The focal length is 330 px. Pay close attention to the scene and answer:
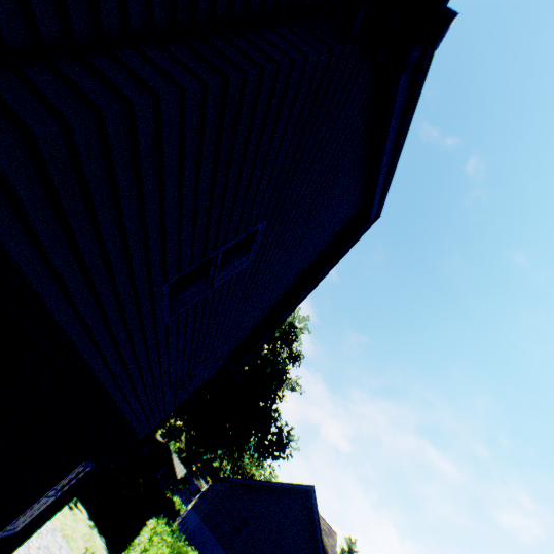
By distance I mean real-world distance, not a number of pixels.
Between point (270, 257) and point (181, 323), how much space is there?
192 cm

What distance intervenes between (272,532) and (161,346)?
28.8 meters

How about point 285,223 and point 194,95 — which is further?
point 285,223

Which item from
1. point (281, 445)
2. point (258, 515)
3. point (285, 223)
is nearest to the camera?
point (285, 223)

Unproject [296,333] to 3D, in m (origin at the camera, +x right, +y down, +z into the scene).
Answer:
(2.78, 7.95, 47.61)

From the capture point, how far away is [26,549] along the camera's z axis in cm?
914

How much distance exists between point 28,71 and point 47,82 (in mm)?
122

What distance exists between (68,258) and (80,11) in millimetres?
1415

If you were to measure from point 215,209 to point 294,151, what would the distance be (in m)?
1.10

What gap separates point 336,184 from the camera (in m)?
5.55

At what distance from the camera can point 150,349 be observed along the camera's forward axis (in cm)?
469

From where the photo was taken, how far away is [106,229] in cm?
222

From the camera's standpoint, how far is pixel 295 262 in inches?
306

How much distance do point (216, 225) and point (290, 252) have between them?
338 centimetres

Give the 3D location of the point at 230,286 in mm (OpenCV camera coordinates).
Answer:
(-746, 134, 5310)

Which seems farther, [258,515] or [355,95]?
[258,515]

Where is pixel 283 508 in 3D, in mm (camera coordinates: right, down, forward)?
(490, 18606, 27725)

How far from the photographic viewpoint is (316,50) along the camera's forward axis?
2521 mm

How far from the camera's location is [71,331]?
284 cm

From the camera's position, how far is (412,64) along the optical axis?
2.86m

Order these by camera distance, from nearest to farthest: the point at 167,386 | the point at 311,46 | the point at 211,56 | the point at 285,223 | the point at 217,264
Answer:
the point at 211,56 → the point at 311,46 → the point at 217,264 → the point at 285,223 → the point at 167,386

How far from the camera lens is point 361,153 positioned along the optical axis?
530 centimetres

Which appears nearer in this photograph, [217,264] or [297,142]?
[297,142]
